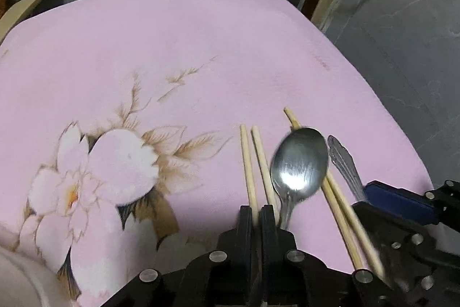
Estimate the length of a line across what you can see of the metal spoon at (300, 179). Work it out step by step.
Actual span ≈ 3.3 cm
Edges: (271, 165), (318, 188)
Apparent span = √((318 − 271)² + (188 − 165)²) = 52 px
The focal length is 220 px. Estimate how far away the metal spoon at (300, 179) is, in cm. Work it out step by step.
Distance from the camera = focal length × actual span / apparent span = 220 × 3.3 / 52 = 14.0 cm
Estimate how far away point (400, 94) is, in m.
0.655
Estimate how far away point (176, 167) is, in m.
0.126
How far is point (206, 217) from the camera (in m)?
0.118
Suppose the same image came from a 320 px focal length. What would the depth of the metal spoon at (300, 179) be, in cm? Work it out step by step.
Distance from the camera = focal length × actual span / apparent span = 320 × 3.3 / 52 = 20.3 cm
